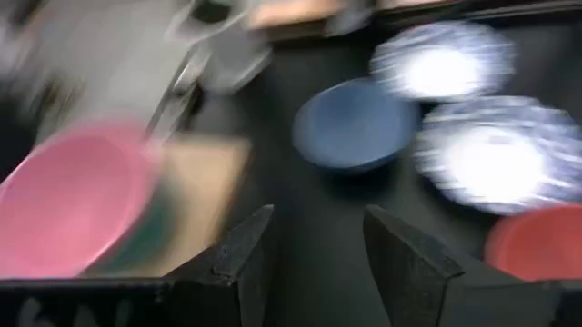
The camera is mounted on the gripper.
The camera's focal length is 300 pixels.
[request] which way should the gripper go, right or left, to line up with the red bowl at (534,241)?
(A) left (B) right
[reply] B
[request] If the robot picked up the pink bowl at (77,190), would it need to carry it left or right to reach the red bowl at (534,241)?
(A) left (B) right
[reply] B
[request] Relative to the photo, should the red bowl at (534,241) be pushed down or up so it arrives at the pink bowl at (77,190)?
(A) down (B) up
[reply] B
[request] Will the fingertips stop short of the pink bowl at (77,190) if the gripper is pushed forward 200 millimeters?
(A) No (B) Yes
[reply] A
